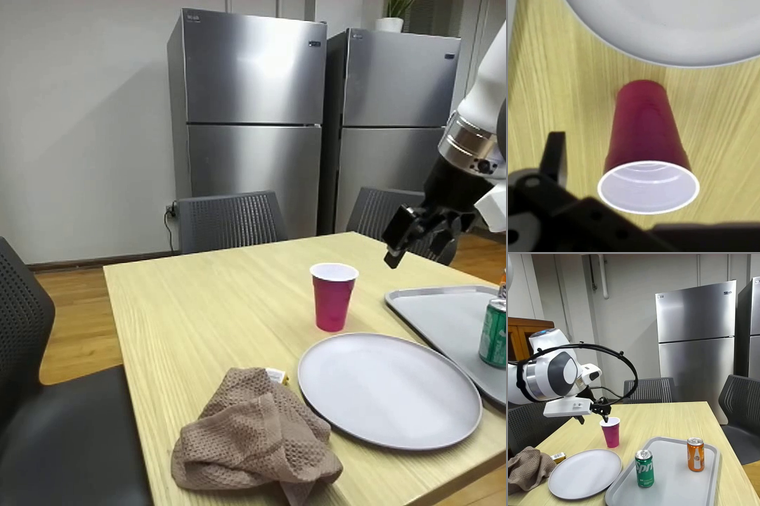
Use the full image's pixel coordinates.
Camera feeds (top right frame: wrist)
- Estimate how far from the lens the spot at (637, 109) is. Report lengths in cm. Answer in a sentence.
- The z-distance from the camera to the spot at (637, 109) is 36.9 cm.
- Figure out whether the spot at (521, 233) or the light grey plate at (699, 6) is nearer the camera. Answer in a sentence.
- Checking the light grey plate at (699, 6) against the spot at (521, 233), the one with less depth is the spot at (521, 233).
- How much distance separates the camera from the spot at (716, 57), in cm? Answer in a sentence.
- Seen from the camera, the spot at (716, 57) lies at a depth of 36.9 cm.
